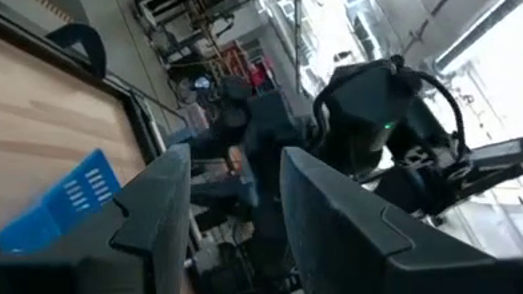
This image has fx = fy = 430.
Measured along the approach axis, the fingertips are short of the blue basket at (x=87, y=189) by 27.3 cm.
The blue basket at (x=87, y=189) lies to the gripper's left.
